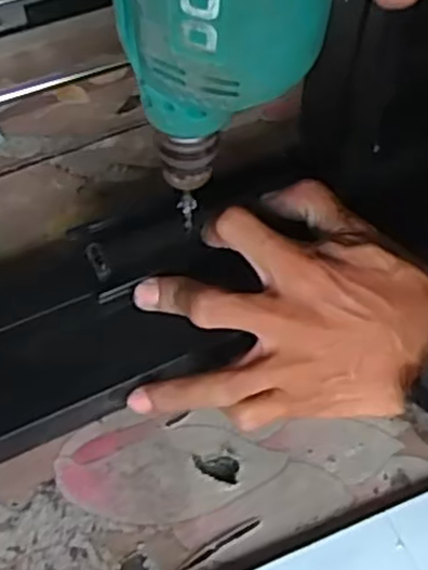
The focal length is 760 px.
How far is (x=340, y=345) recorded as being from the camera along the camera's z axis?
0.341 meters

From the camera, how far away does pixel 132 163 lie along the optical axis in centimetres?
44.5

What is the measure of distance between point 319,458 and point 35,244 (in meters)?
0.186

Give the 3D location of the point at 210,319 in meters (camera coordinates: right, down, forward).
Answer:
(-0.001, 0.015, 0.333)

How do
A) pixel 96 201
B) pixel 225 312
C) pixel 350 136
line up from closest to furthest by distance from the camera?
1. pixel 225 312
2. pixel 350 136
3. pixel 96 201

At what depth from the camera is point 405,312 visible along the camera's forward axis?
0.335 m

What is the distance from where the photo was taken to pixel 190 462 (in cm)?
35.3

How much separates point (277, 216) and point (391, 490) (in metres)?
0.138

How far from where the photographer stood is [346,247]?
13.52 inches

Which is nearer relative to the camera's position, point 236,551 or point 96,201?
point 236,551

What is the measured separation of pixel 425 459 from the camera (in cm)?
35.4

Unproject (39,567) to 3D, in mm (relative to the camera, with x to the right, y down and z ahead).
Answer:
(-72, 117, 334)

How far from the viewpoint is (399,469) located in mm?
352

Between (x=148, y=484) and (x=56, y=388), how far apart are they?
0.194 ft

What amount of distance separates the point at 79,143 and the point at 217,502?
22.4cm

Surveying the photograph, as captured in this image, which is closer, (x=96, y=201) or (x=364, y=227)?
(x=364, y=227)

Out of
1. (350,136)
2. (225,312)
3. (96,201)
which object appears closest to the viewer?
(225,312)

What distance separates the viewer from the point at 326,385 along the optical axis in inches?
13.65

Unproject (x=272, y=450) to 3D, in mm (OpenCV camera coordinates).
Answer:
(27, 76, 356)

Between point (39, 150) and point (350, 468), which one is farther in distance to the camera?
point (39, 150)

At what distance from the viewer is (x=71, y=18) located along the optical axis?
0.499 m

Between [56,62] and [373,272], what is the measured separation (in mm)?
266

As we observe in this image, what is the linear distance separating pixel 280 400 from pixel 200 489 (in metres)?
0.053
